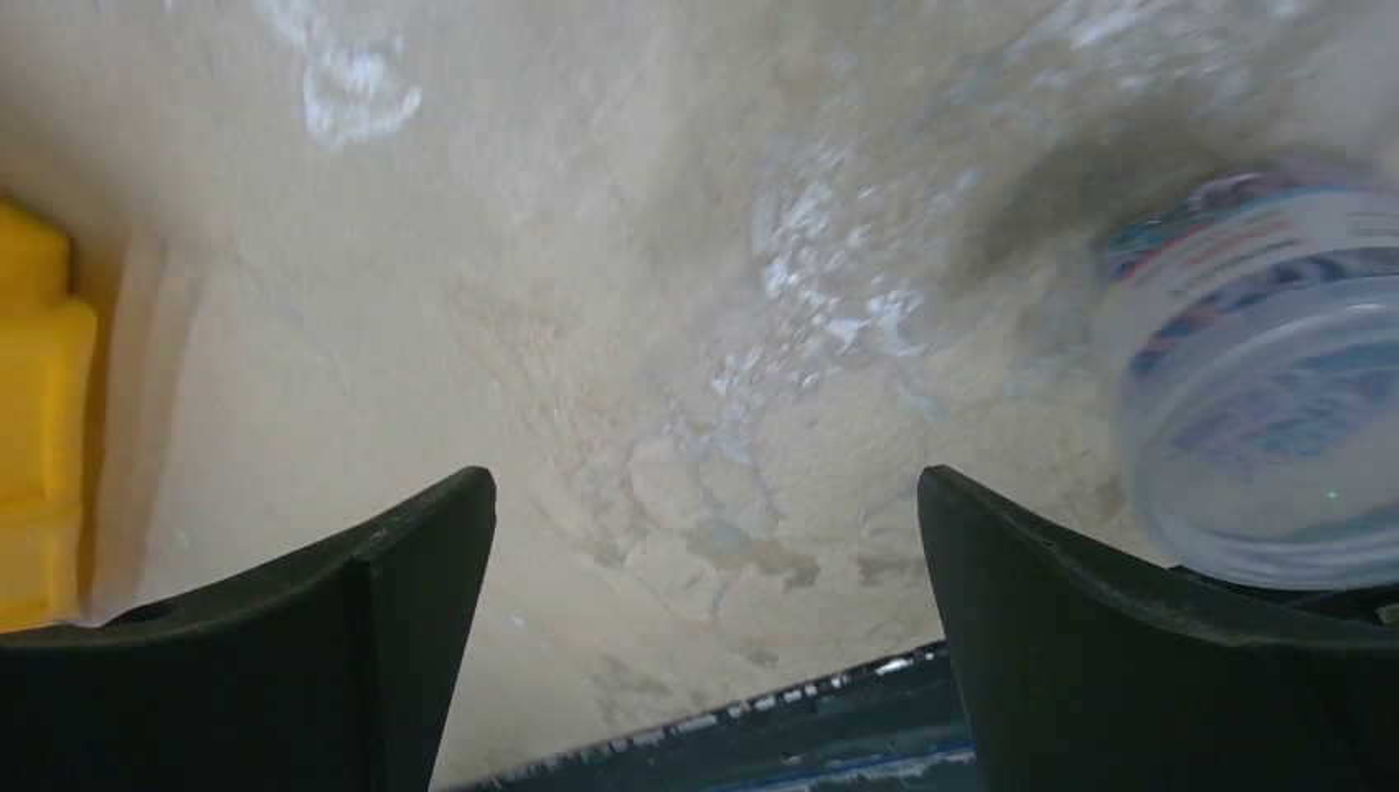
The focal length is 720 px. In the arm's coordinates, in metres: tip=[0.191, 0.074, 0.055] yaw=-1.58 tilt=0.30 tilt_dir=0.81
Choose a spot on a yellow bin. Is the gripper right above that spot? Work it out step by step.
Yellow bin: pixel (45, 317)
Where the gripper would land: (748, 348)
Error right in the picture: about -0.186 m
Error up in the picture: about 0.005 m
Picture right, in the arm's axes = (cos(yaw), sin(yaw)) = (cos(-1.58), sin(-1.58)) = (-0.009, -1.000)
Picture up, in the arm's axes = (-sin(yaw), cos(yaw)) = (1.000, -0.009)
Move = error right * picture right + error up * picture up = -0.186 * (-0.009, -1.000) + 0.005 * (1.000, -0.009) = (0.007, 0.186) m
Goal = tip + move = (0.191, 0.074) + (0.007, 0.186) = (0.198, 0.260) m
Length of the move = sqrt(0.007^2 + 0.186^2) = 0.186 m
Lined up (within 0.02 m)? 0.186 >= 0.02, so no
